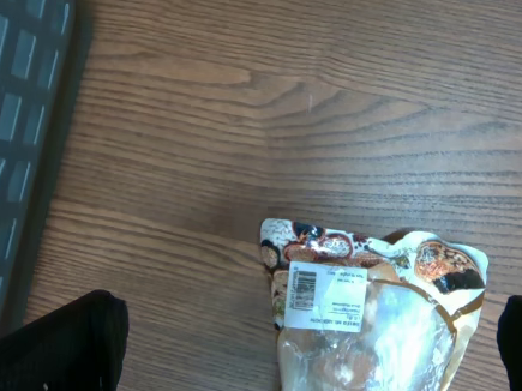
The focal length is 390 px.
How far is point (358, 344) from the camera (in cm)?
24.7
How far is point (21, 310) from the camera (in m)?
0.280
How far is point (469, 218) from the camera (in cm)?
27.3
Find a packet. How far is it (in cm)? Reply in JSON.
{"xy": [376, 300], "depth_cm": 24.6}
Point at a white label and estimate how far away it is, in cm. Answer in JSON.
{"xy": [325, 287], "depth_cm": 24.2}
